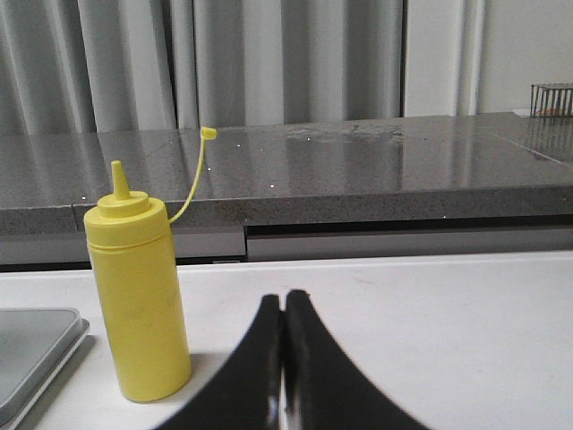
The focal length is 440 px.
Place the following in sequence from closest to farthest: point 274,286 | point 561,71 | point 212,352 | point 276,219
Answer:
point 212,352
point 274,286
point 276,219
point 561,71

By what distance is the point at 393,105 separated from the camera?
1152 mm

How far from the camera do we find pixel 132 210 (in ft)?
1.10

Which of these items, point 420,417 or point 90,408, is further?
point 90,408

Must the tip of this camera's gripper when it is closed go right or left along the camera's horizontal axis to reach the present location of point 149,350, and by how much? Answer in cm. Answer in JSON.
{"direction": "left", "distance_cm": 11.2}

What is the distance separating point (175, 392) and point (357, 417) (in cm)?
36.6

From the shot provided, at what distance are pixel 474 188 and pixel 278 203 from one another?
0.25m

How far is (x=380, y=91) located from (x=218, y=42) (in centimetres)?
43.5

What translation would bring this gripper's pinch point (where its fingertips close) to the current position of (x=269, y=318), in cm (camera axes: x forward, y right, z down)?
(-2.0, -0.6, -0.7)

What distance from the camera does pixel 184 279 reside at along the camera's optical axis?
1.898 ft

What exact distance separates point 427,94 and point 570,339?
0.82 meters

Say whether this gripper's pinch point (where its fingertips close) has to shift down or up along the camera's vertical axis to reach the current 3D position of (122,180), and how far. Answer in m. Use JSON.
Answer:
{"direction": "up", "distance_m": 0.051}

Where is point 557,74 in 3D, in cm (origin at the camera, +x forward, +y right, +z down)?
(109.0, 67.1, -31.8)

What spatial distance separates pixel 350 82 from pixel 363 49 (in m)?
0.09

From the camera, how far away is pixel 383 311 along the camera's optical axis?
0.48 m

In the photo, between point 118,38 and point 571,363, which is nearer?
point 571,363

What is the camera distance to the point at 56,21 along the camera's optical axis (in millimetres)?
1096

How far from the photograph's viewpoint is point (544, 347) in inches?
16.20

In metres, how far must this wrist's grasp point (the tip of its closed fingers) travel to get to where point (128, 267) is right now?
0.25

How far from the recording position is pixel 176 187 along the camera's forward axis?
25.33 inches

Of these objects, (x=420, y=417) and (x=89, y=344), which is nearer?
(x=420, y=417)

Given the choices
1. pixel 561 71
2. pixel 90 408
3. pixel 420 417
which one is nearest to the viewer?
pixel 420 417

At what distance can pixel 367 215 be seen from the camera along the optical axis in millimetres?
578

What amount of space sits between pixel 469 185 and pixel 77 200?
52.7 cm

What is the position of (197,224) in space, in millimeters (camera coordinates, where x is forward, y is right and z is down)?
(595, -116, 27)

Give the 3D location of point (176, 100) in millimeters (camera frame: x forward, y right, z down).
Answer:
(1178, -285, -277)

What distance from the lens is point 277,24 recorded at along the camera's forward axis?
3.585ft
